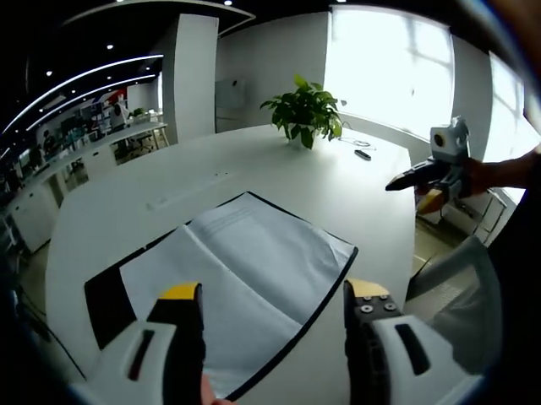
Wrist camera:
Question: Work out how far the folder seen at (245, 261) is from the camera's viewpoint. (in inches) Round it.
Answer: about 11in

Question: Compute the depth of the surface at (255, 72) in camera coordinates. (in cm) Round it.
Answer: about 247cm

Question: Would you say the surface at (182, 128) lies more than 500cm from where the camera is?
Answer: no

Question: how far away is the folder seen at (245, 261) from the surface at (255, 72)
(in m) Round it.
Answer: about 3.21m

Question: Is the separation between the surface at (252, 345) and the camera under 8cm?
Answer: no

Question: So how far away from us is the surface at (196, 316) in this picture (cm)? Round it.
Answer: about 7cm

